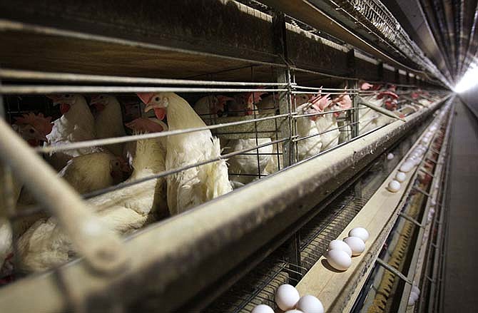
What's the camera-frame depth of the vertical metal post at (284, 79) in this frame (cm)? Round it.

108 centimetres

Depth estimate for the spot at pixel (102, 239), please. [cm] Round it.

39 centimetres

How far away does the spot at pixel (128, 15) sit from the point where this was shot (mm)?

654 millimetres

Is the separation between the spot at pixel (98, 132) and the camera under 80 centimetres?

no

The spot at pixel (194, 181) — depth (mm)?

1086 millimetres

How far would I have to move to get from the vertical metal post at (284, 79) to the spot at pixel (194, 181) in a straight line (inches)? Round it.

18 inches

